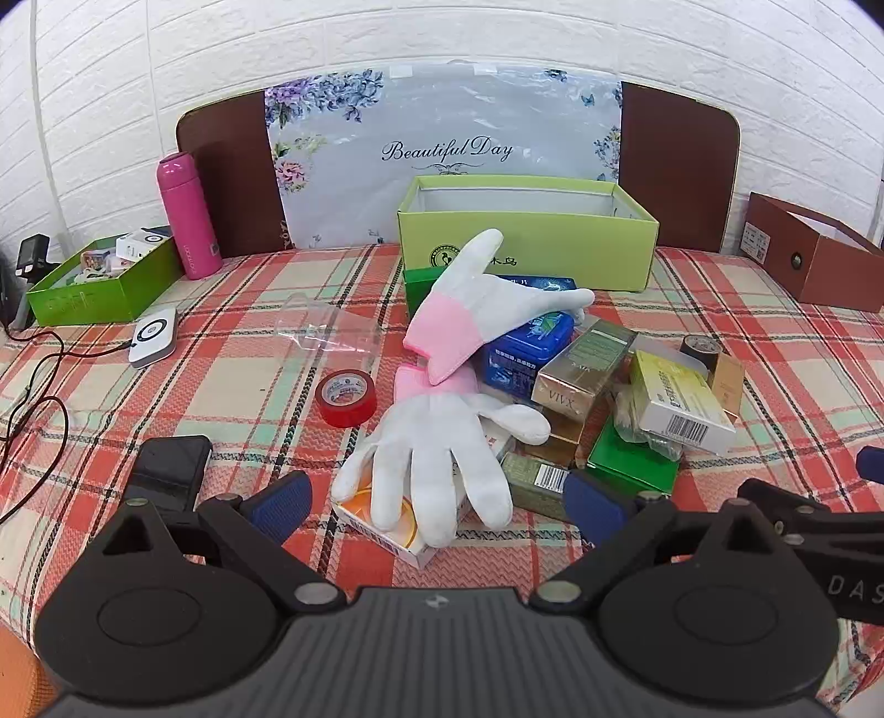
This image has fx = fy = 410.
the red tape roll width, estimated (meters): 0.045
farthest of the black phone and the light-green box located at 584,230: light-green box
